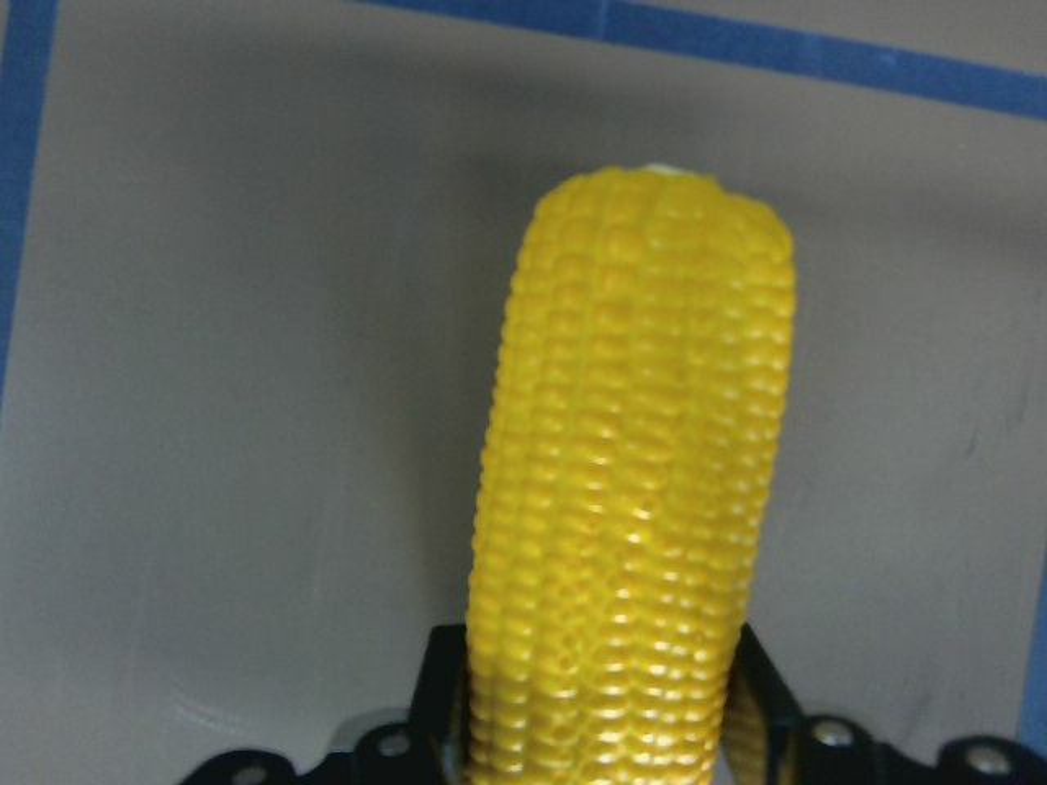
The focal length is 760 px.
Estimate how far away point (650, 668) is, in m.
0.120
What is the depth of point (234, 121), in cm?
15.9
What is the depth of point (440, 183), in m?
0.161
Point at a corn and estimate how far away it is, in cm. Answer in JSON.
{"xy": [638, 408], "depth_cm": 11.7}
